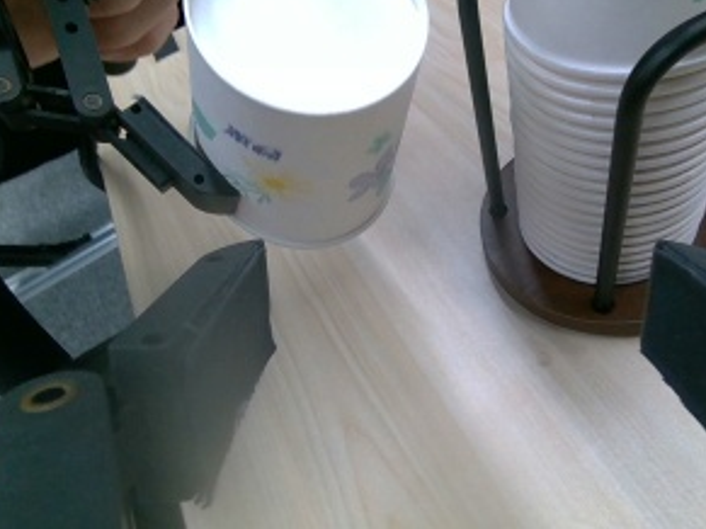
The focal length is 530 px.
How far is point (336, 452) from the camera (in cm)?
20.4
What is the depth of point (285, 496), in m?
0.20
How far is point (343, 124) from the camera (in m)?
0.12
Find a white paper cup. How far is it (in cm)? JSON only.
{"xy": [304, 13], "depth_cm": 12.3}
